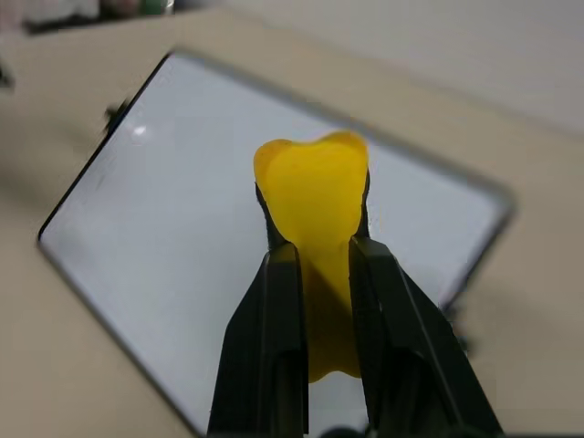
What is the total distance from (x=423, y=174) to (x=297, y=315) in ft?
0.530

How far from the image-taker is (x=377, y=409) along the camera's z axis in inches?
2.83

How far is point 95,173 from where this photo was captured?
285mm

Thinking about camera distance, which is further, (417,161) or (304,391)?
(417,161)

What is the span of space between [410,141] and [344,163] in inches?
5.85

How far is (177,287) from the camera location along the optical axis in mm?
234

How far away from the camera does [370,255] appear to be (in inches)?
3.17

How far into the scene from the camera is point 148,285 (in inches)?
9.52

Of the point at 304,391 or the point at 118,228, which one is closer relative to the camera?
the point at 304,391

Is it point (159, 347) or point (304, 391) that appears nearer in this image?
point (304, 391)

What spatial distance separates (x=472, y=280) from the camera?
18.4cm

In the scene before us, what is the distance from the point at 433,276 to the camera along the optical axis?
0.595ft

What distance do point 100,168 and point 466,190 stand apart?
0.862 ft

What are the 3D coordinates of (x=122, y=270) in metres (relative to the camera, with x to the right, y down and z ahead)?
(-0.116, 0.037, 0.252)

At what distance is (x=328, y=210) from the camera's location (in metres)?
0.100

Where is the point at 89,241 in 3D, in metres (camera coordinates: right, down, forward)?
(-0.148, 0.017, 0.269)

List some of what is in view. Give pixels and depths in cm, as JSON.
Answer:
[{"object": "yellow eraser", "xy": [315, 195], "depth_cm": 10.1}]
